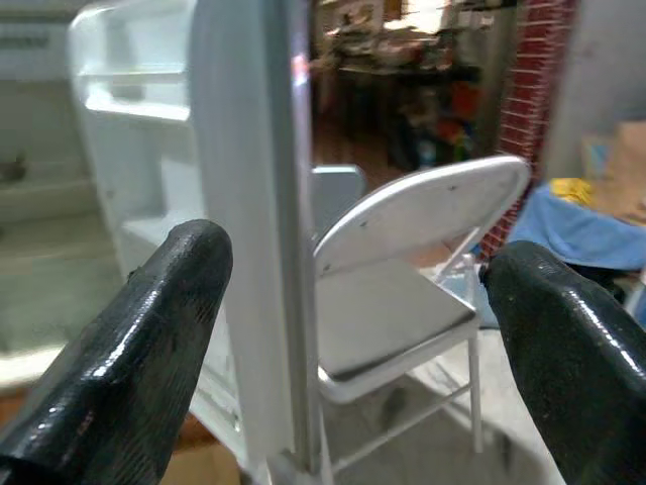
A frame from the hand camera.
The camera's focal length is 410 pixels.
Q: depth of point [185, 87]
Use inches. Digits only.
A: 16.8
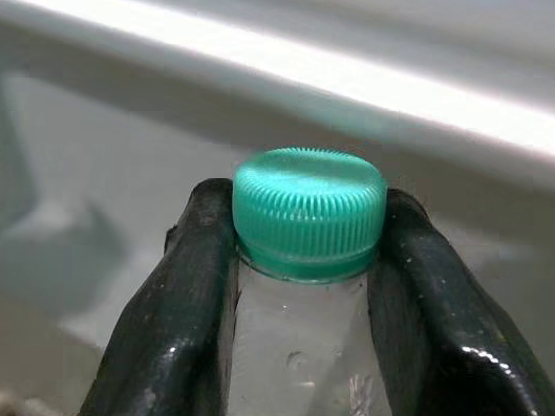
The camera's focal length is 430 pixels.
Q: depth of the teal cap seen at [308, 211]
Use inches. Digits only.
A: 2.8
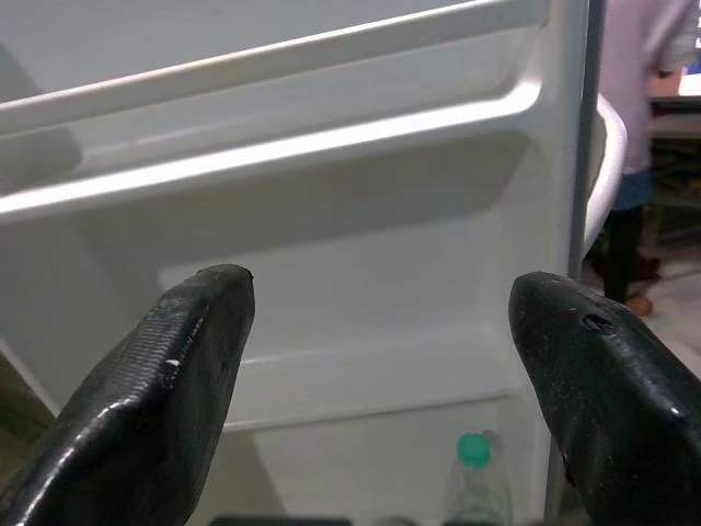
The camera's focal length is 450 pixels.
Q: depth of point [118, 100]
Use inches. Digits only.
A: 8.0
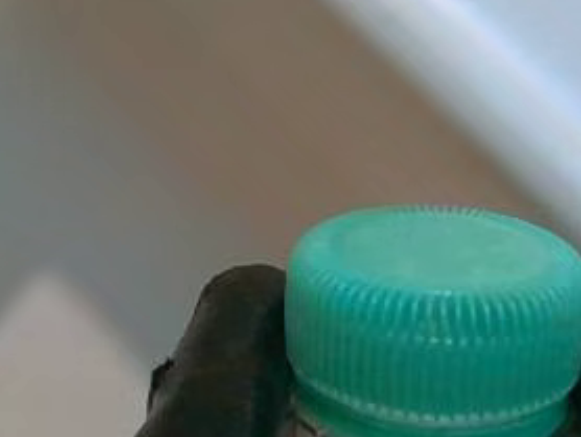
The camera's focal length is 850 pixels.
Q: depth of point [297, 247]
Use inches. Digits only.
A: 3.3
